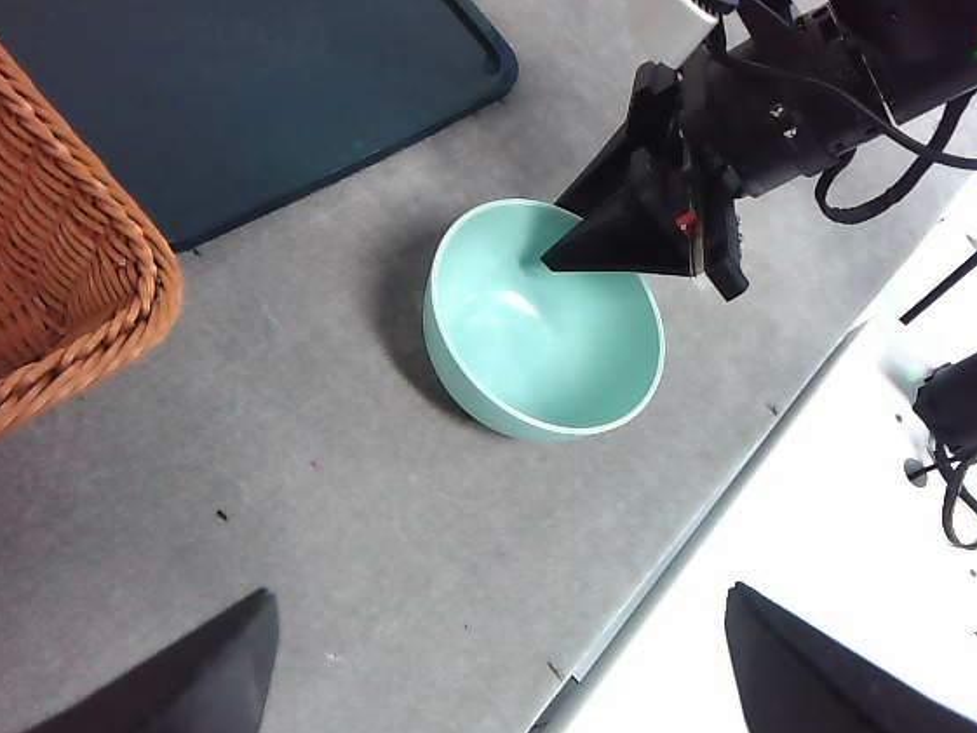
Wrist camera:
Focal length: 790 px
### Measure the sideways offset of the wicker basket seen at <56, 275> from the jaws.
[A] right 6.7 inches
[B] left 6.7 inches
[B] left 6.7 inches

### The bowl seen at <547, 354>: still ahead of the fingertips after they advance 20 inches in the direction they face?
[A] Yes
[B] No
[B] No

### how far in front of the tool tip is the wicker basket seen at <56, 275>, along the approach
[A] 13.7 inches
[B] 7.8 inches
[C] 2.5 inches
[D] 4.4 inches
[B] 7.8 inches

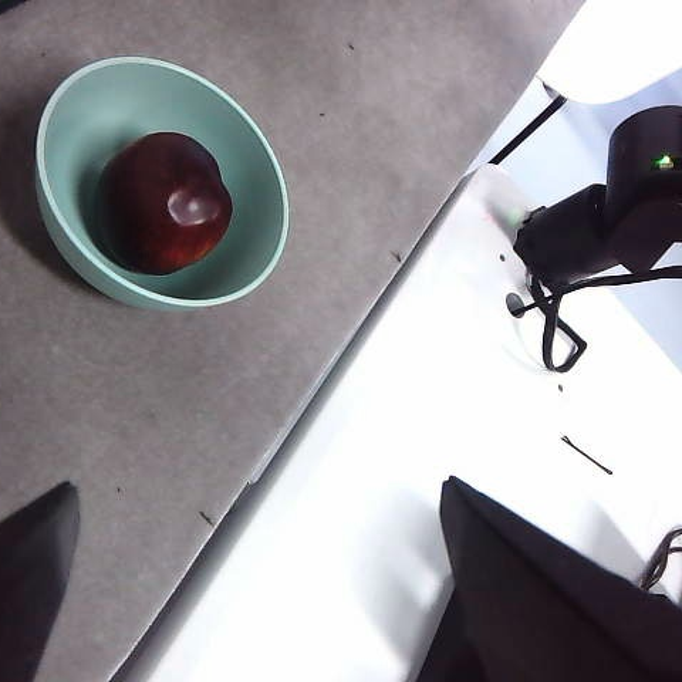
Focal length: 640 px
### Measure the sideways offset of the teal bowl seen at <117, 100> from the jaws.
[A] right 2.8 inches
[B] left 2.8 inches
[B] left 2.8 inches

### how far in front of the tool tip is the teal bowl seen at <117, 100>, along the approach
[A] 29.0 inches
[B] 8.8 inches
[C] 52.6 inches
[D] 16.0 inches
[B] 8.8 inches

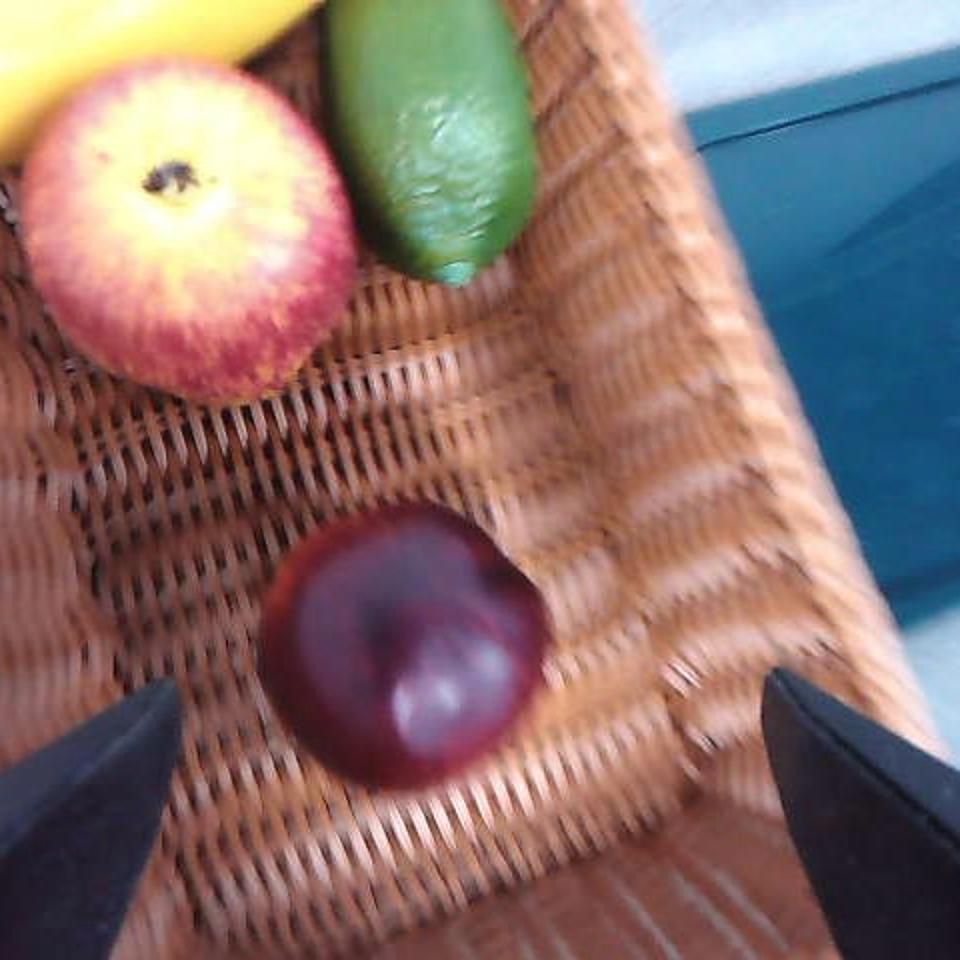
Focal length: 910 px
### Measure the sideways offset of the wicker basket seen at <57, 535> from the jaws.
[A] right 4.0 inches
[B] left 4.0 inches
[B] left 4.0 inches

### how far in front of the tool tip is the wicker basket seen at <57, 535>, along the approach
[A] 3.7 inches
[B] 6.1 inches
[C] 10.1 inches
[A] 3.7 inches

